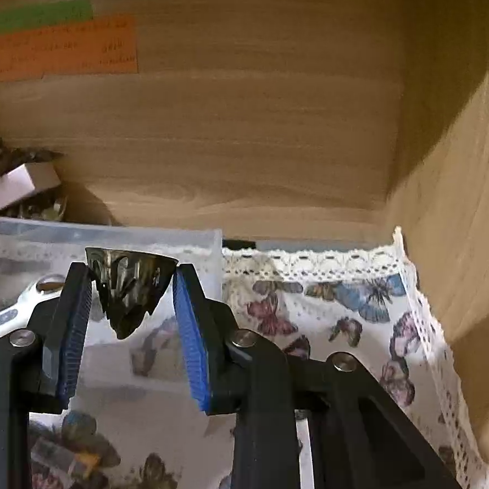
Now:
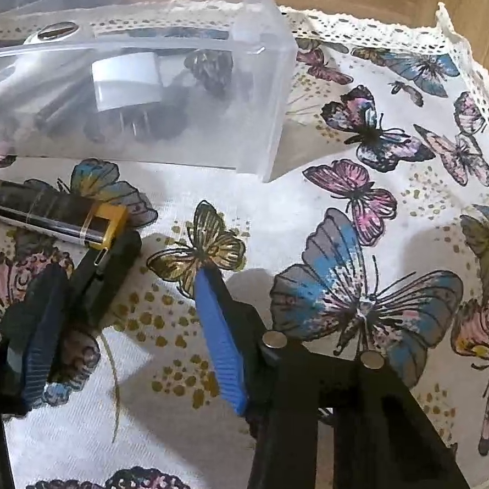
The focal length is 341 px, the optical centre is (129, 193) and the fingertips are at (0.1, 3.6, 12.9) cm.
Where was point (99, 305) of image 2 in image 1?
out of view
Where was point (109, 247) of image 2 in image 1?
[87, 480]
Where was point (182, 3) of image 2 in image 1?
[161, 246]
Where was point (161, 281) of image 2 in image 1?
out of view
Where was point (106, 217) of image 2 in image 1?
[86, 462]
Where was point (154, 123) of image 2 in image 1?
[125, 384]
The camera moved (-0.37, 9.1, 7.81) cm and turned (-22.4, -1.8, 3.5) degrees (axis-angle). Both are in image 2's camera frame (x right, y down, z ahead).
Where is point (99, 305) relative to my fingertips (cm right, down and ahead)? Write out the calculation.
Same point in image 1: out of view, so can't triangulate
Depth by eye ≈ 12.9 cm
Right of the camera ≈ -1.2 cm
Down from the camera ≈ 4.5 cm
From the fingertips = (right, down, depth) - fingertips = (-1.2, 4.5, 12.9) - (0.1, 3.6, 12.9) = (-1.3, 0.9, 0.0) cm
Between the fingers? yes
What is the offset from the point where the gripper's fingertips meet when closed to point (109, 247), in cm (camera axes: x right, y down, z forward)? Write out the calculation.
Same point in image 1: (87, 480)
Lens distortion: too large to triangulate
Depth by eye ≈ 14.4 cm
Right of the camera = (x - centre x) × depth / focal length = (109 - 129) × 14.4 / 341 = -0.8 cm
Down from the camera = (y - centre y) × depth / focal length = (247 - 193) × 14.4 / 341 = 2.3 cm
From the fingertips = (right, down, depth) - fingertips = (-0.8, 2.3, 14.4) - (0.1, 3.6, 12.9) = (-0.9, -1.3, 1.5) cm
Between the fingers? no
